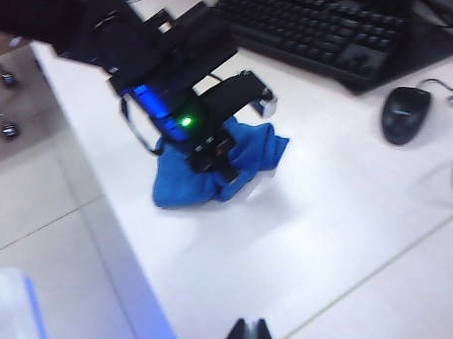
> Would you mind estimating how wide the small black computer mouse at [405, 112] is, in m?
0.060
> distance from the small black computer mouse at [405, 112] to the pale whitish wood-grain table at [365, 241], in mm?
190
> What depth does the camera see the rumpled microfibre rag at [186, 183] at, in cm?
55.4
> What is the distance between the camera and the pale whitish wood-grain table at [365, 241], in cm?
51.0
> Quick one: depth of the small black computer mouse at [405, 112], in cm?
59.9
